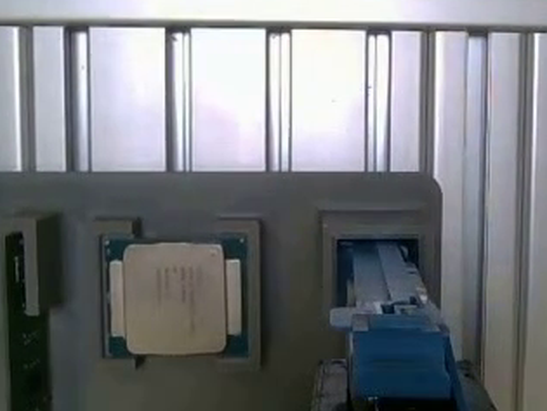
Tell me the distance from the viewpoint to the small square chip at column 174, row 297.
Approximately 25.8 cm.
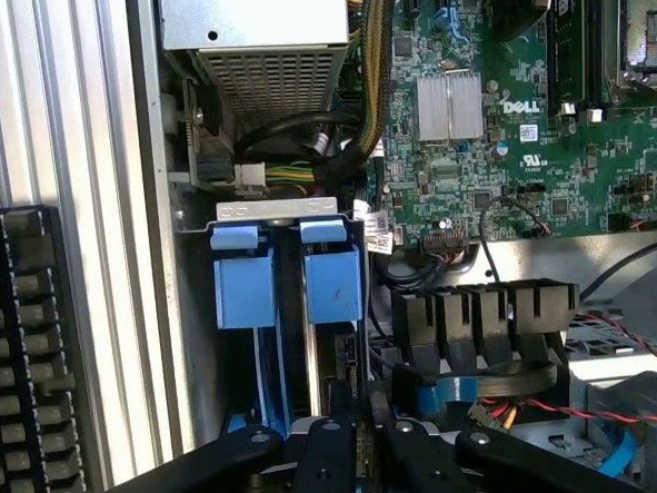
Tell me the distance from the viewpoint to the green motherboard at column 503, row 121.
Approximately 30.9 cm.
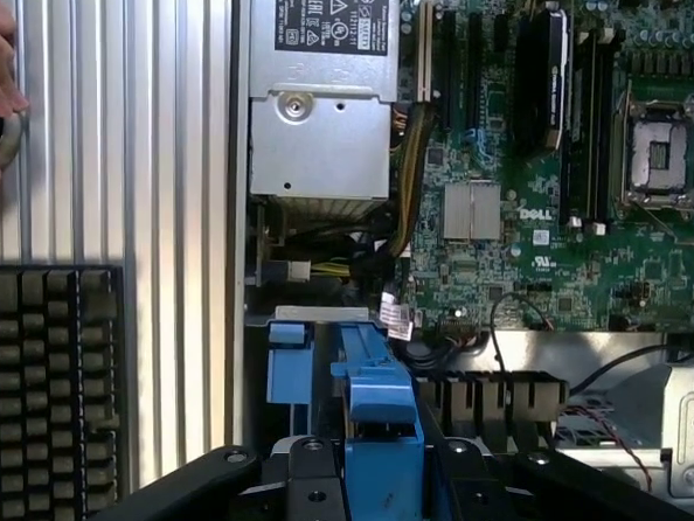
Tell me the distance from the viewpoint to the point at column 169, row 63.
Approximately 36.9 cm.
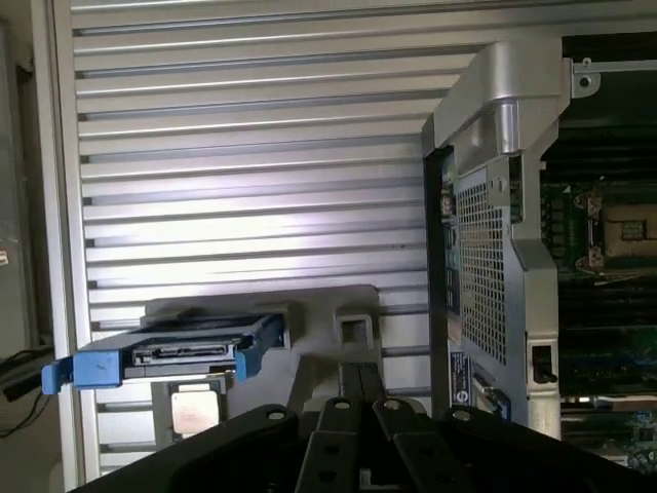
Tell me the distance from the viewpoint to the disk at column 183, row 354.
Approximately 22.6 cm.
